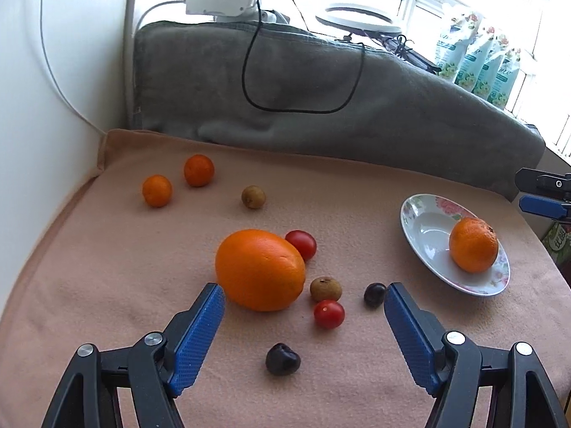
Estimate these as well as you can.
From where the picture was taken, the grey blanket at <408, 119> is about 0.354m away.
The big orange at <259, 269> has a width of 0.072m.
